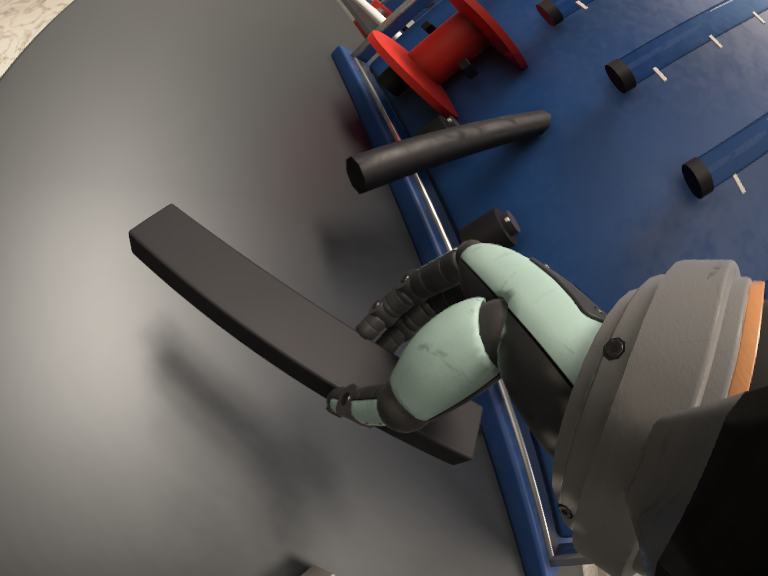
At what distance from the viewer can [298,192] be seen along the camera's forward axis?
1.383 ft

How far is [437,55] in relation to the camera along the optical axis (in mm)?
498

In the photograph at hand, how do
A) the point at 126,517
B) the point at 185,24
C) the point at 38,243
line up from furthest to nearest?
the point at 185,24 → the point at 38,243 → the point at 126,517

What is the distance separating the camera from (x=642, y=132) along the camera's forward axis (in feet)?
1.123

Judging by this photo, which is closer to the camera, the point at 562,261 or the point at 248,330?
the point at 248,330

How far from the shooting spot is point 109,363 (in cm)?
17.9

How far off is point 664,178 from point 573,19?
371 mm

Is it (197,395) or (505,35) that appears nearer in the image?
(197,395)

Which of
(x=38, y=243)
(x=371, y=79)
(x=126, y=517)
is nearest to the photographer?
(x=126, y=517)

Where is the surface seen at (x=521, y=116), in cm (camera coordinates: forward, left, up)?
(42.7, -22.5, 28.0)

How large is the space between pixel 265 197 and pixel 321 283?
0.442 ft

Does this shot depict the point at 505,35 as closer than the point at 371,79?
Yes

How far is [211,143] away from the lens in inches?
13.43

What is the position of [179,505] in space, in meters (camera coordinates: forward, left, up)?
(0.168, 0.161, -0.172)

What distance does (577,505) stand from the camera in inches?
1.41

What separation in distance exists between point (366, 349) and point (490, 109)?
1.895 ft

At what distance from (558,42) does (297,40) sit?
0.672m

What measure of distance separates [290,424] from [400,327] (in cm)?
18.5

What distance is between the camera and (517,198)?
1.662ft

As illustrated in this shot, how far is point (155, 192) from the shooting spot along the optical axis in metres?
0.263

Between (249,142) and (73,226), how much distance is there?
27.4cm

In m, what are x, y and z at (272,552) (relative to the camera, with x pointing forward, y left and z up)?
(0.196, 0.099, -0.234)

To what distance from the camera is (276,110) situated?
466 millimetres
